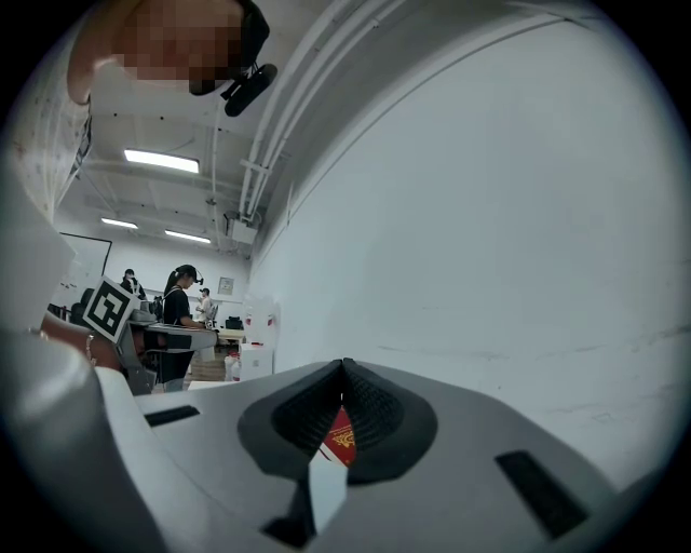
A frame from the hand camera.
camera to the spot at 346,288 distance pls
654 millimetres.
How far does the spot at 289,338 sit from the spot at 320,312?
456 millimetres.
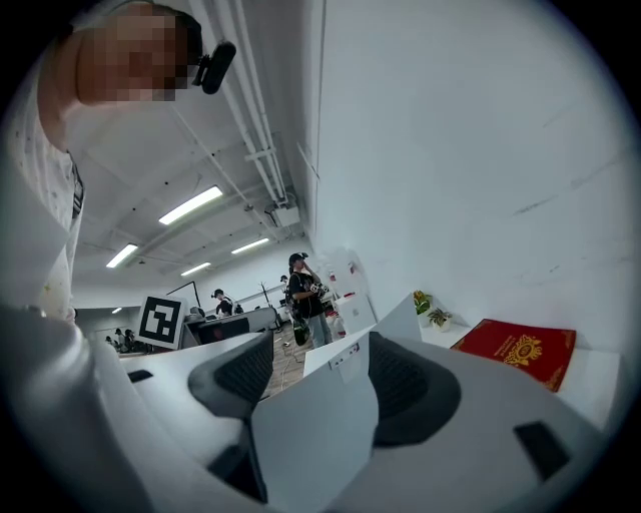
camera to the spot at 297,351 distance pls
2586 millimetres.
How far does the spot at 413,221 sit from the spot at 198,211?
3770 millimetres.
